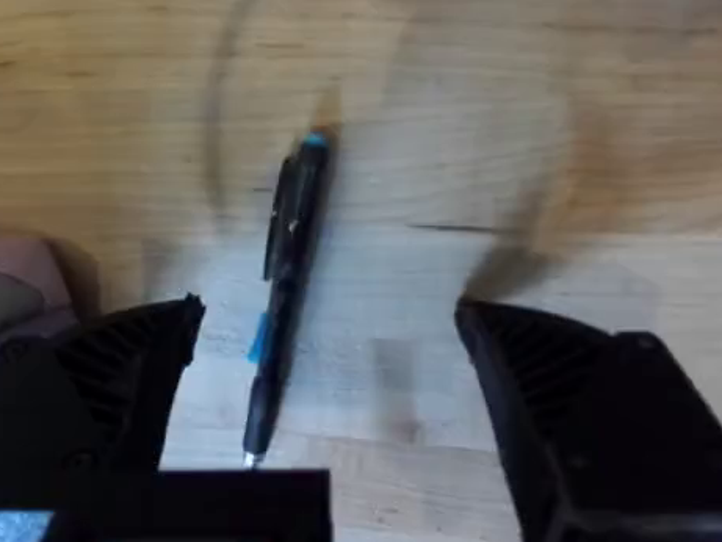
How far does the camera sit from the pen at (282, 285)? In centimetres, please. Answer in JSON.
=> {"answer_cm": 20.6}
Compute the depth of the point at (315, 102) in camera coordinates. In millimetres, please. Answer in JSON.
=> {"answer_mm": 191}
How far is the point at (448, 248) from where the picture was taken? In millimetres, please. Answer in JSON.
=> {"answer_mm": 203}
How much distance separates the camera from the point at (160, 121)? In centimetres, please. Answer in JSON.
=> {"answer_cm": 19.8}
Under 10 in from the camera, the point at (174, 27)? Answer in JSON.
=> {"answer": true}
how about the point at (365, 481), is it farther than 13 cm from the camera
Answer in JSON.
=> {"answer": true}
